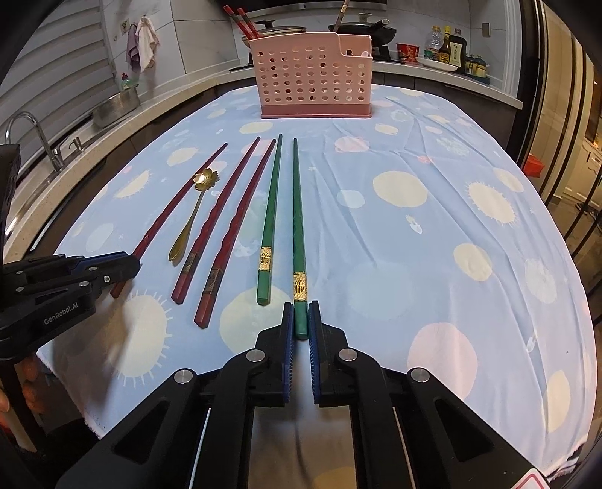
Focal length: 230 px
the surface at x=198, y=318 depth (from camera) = 12 cm
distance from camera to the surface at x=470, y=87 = 54 cm
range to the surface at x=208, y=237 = 17 cm
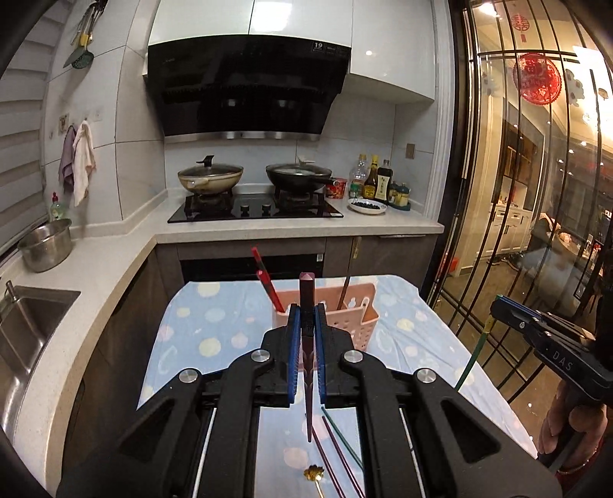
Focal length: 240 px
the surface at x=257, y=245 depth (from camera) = 88 cm
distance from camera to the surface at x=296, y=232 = 88 cm
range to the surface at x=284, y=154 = 130 cm
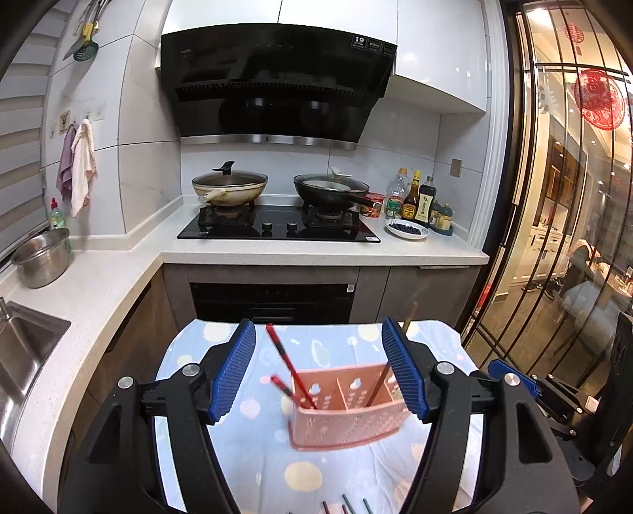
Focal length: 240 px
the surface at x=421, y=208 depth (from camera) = 110 cm
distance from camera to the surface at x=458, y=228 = 111 cm
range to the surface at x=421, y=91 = 83 cm
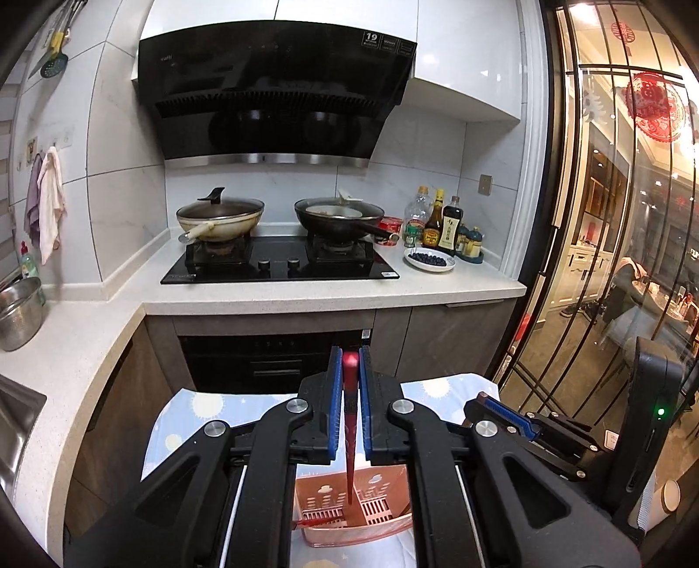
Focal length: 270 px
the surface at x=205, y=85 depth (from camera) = 57 cm
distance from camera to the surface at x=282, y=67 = 59 cm
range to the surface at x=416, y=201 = 121 cm
